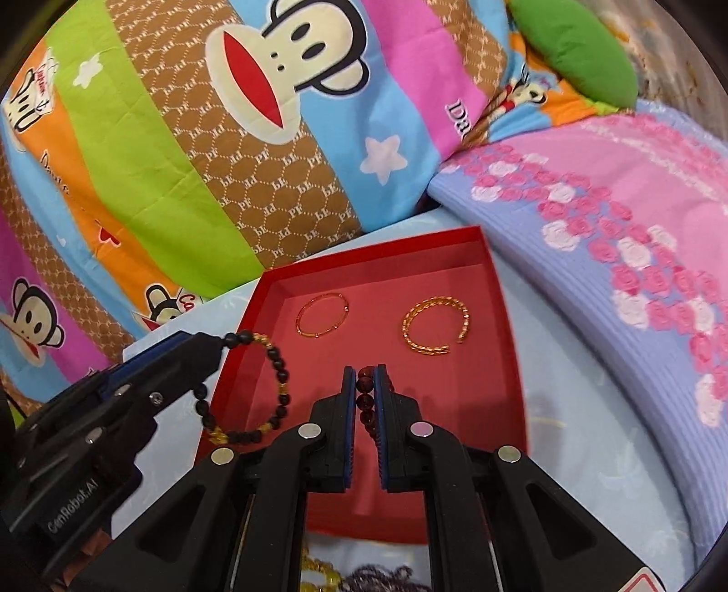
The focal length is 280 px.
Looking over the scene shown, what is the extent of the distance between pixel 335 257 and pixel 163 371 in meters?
0.22

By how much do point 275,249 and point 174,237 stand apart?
14.6cm

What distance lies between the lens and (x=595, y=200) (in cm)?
20.2

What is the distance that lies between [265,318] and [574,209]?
34.6 cm

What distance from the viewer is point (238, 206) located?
0.30 meters

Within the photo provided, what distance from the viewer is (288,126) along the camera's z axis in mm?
259

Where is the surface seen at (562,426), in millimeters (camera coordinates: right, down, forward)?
(136, 83, 147)

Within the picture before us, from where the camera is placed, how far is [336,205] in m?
0.32

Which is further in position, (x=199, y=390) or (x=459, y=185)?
(x=459, y=185)

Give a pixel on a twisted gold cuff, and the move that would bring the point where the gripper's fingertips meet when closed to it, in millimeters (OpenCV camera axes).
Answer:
[434,329], offset (58, -16, 108)

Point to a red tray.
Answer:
[510, 357]

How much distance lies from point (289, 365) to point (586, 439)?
0.27m

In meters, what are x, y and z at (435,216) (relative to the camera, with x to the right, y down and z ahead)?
(0.088, -0.114, 0.336)

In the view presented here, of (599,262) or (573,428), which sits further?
(599,262)

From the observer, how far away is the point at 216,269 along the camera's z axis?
0.35 meters

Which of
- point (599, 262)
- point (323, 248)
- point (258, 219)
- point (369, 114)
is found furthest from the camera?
point (323, 248)

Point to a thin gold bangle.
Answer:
[321,313]

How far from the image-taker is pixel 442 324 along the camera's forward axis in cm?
23.7

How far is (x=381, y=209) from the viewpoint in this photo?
1.115 ft

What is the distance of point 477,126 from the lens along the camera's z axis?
31.7 cm

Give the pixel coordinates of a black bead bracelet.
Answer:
(277, 387)

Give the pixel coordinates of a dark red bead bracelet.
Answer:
(364, 401)
